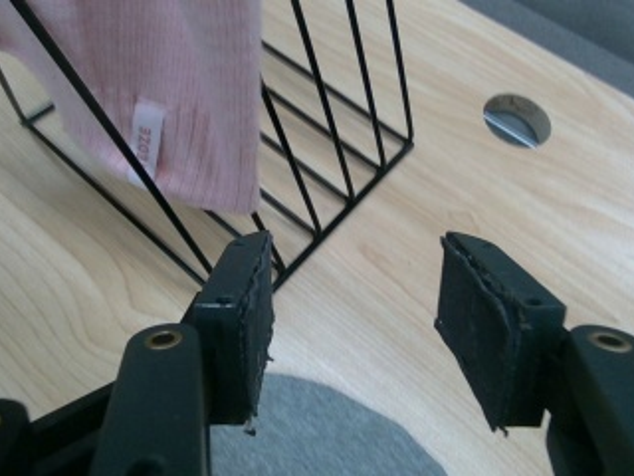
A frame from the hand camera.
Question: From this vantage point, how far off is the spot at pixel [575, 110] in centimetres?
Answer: About 31.5 centimetres

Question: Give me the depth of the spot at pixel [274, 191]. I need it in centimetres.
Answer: About 26.1 centimetres

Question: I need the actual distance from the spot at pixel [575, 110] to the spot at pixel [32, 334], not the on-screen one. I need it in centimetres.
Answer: About 37.6 centimetres

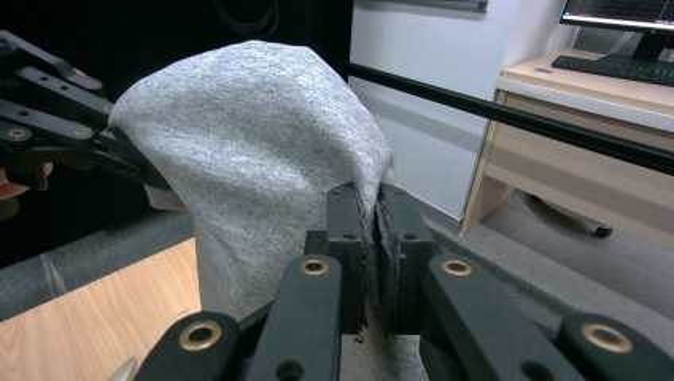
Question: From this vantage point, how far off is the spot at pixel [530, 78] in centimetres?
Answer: About 112.8 centimetres

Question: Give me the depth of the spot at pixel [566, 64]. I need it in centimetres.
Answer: About 123.2 centimetres

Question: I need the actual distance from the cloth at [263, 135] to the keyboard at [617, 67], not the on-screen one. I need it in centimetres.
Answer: About 151.6 centimetres

